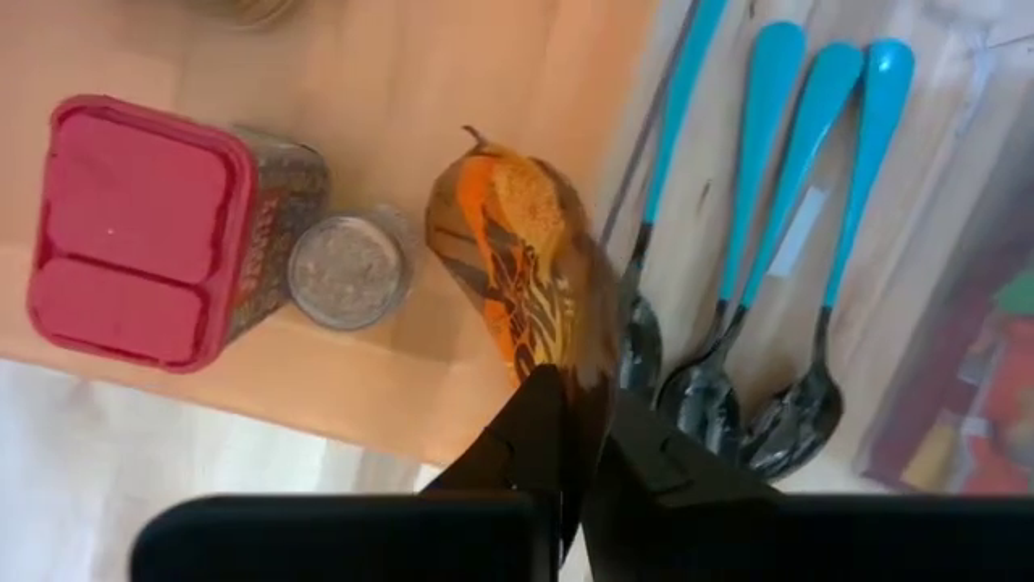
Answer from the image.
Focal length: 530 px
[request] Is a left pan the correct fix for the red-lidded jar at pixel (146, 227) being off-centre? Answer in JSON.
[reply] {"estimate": "yes"}
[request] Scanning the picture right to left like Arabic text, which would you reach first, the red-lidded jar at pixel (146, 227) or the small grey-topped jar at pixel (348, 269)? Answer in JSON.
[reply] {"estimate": "the small grey-topped jar"}
